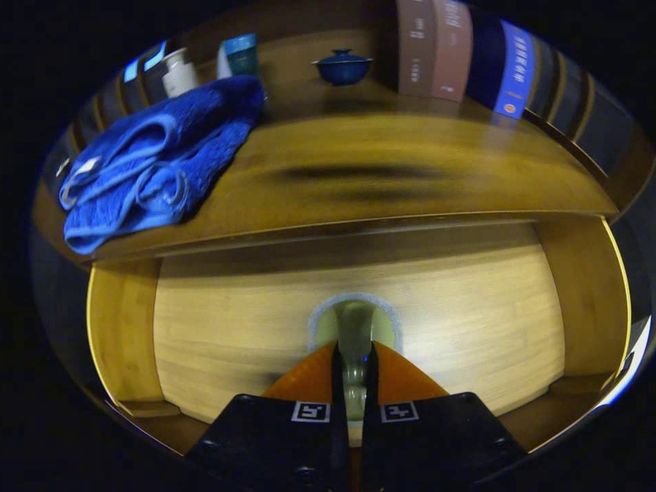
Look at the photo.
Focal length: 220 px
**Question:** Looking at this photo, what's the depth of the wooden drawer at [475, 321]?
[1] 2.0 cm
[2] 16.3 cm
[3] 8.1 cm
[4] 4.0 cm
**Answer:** 2

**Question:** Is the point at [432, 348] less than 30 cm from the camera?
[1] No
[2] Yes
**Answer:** 2

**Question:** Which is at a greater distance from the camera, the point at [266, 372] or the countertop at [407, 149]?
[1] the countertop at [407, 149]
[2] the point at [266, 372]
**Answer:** 2

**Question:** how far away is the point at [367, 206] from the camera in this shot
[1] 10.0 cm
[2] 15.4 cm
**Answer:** 1

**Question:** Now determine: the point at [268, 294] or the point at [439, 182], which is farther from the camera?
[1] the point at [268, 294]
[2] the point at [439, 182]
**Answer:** 1

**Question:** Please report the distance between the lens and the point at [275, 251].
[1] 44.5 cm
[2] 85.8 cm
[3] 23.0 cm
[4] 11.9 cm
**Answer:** 3

